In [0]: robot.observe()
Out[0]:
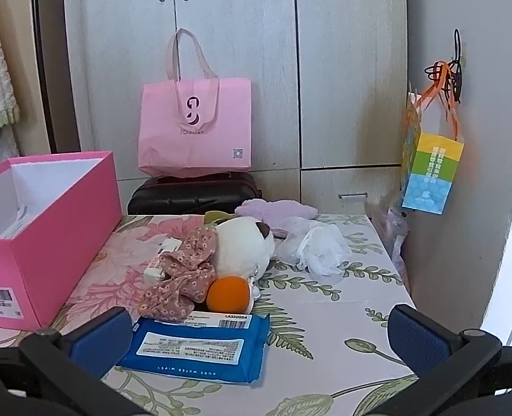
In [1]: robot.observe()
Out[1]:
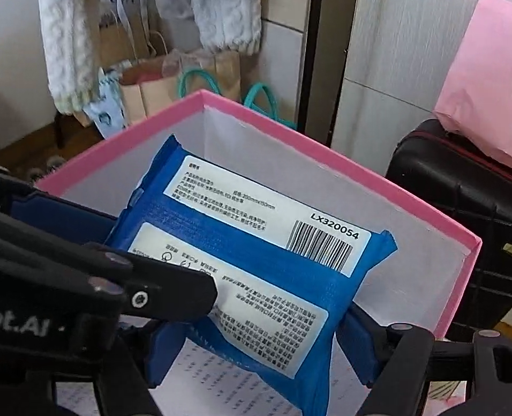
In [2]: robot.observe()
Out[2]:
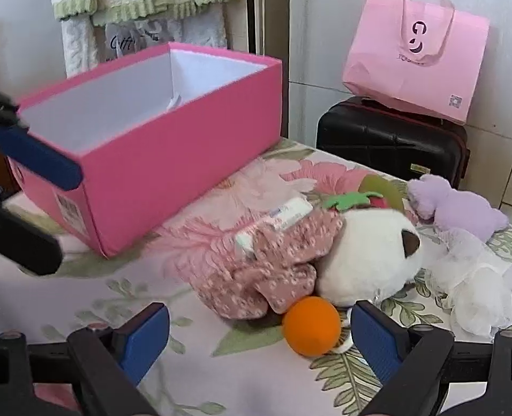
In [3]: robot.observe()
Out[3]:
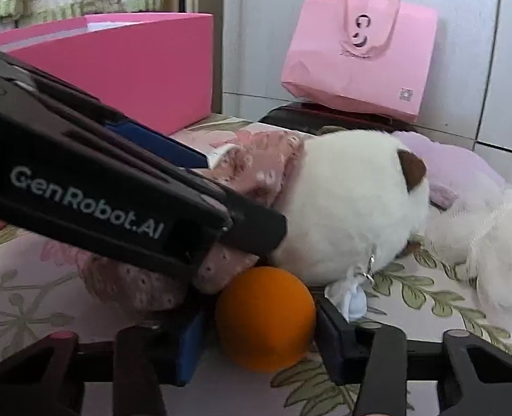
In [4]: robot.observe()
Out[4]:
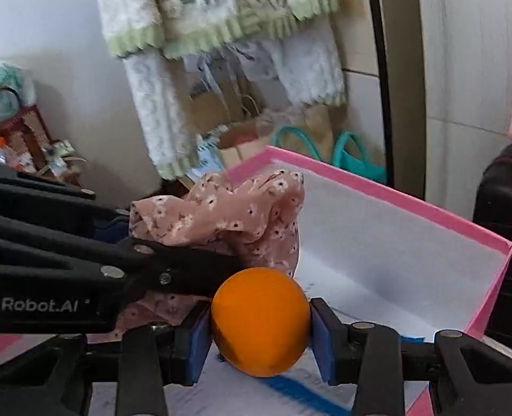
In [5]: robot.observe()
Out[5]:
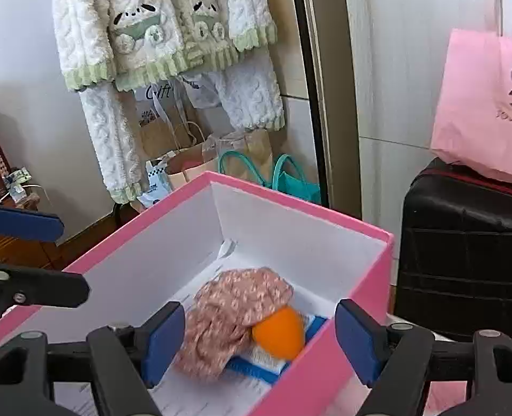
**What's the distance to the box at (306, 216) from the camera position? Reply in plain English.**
That's 13 inches.

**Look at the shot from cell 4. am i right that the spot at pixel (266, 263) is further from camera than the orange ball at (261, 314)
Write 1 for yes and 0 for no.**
1

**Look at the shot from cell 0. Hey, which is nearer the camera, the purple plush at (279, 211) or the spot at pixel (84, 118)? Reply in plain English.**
The purple plush at (279, 211).

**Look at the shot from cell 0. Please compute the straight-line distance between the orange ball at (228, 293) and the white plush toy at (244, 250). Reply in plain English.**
Around 2 inches, point to point.

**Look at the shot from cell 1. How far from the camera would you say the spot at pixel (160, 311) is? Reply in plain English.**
4 inches, roughly.

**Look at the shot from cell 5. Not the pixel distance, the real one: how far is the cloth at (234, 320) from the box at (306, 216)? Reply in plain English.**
I'd say 4 inches.

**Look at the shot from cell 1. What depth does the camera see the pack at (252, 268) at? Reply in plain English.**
Maybe 6 inches.

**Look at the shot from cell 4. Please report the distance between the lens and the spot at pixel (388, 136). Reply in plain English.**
It's roughly 28 inches from the lens.

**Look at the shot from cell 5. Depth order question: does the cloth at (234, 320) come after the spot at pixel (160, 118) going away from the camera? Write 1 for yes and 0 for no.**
0

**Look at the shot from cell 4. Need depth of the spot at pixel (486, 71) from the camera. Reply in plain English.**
Maybe 27 inches.

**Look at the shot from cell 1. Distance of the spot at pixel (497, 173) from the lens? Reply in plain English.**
Close to 24 inches.

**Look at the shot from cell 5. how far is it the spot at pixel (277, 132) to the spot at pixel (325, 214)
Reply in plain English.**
About 40 inches apart.

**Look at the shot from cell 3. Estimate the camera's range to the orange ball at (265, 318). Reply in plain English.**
It's 5 inches away.

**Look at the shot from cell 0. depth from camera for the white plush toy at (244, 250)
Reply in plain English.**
Approximately 16 inches.

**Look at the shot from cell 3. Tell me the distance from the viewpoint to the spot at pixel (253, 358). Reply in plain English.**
Roughly 5 inches.

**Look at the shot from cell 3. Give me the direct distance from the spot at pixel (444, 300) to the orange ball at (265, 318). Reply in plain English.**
Just about 5 inches.

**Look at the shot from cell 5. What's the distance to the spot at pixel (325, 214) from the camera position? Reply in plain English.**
Roughly 12 inches from the viewpoint.

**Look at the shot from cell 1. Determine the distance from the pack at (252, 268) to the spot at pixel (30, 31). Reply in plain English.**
It's about 55 inches.

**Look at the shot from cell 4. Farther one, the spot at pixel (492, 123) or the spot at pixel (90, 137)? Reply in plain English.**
The farther one is the spot at pixel (90, 137).

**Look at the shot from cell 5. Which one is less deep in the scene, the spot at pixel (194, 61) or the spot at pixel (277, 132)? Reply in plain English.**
Going with the spot at pixel (194, 61).

